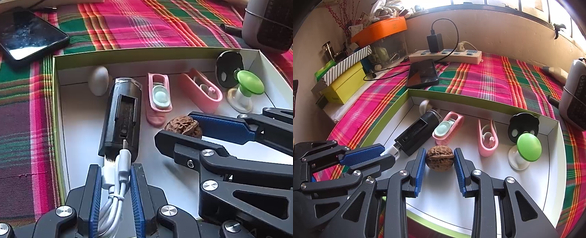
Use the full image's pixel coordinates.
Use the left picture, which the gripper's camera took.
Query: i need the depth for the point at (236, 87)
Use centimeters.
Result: 21.8 cm
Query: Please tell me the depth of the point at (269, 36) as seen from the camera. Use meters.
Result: 0.288 m
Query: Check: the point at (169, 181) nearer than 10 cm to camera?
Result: no
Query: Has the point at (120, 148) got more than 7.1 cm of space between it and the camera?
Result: yes
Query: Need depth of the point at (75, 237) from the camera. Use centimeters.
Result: 6.7 cm
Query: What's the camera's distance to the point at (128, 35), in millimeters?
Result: 258 mm
